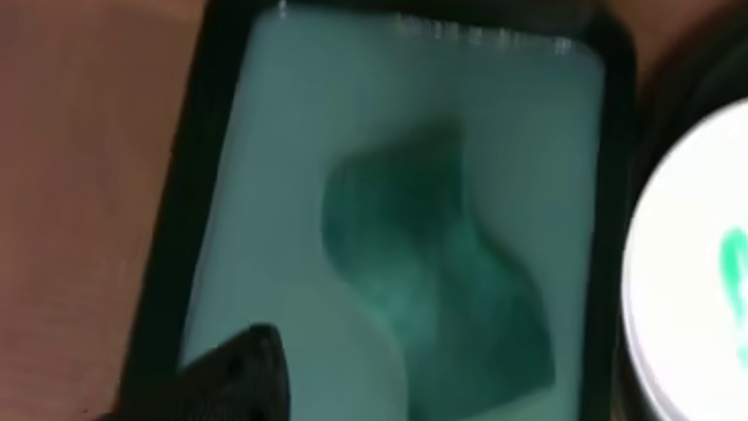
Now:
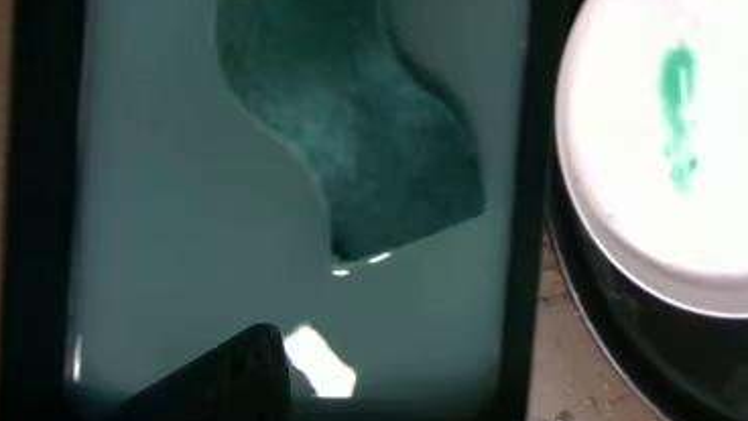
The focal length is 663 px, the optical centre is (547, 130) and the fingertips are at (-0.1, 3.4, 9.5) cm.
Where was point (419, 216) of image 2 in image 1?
[493, 387]
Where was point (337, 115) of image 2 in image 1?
[422, 287]
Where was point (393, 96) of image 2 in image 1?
[472, 270]
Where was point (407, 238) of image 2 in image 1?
[481, 408]
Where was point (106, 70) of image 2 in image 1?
[225, 239]
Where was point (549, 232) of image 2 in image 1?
[618, 412]
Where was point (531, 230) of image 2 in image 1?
[600, 407]
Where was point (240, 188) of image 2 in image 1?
[327, 357]
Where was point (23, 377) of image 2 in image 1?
out of view
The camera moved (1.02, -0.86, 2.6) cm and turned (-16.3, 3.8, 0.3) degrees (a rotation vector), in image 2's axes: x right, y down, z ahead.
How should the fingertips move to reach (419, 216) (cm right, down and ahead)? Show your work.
In image 1: (493, 387)
Lens distortion: small
Corrected for the turn = (493, 387) rotated by (16.3, -3.8, -0.3) degrees = (454, 188)
Parallax in x = 454 − 419 = 35 px
Pixels from centre = 454 − 547 = -93 px
Depth = (focal length × move right − pixels from centre × move ahead) / parallax = (663 × 1.02 − (-93) × 2.6) / 35 = (676.26 − (-241.8)) / 35 = 918.06 / 35 = 26.2 cm
Right of the camera = (x − centre x) × depth / focal length = (419 − 547) × 26.2 / 663 = -5.1 cm
Down from the camera = (y − centre y) × depth / focal length = (216 − 130) × 26.2 / 663 = 3.4 cm
From the fingertips = (right, down, depth) − fingertips = (-5.1, 3.4, 26.2) − (-0.1, 3.4, 9.5) = (-5.0, 0.0, 16.7) cm
Would the fingertips close on that exact spot? no
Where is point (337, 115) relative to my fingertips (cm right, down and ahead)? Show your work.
In image 1: (422, 287)
Lens distortion: small
Corrected for the turn = (422, 287) rotated by (16.3, -3.8, -0.3) degrees = (380, 97)
Parallax in x = 380 − 337 = 43 px
Pixels from centre = 380 − 547 = -167 px
Depth = (focal length × move right − pixels from centre × move ahead) / parallax = (663 × 1.02 − (-167) × 2.6) / 43 = (676.26 − (-434.2)) / 43 = 1110.46 / 43 = 25.8 cm
Right of the camera = (x − centre x) × depth / focal length = (337 − 547) × 25.8 / 663 = -8.2 cm
Down from the camera = (y − centre y) × depth / focal length = (115 − 130) × 25.8 / 663 = -0.6 cm
From the fingertips = (right, down, depth) − fingertips = (-8.2, -0.6, 25.8) − (-0.1, 3.4, 9.5) = (-8.1, -4.0, 16.3) cm
Would the fingertips close on that exact spot? no
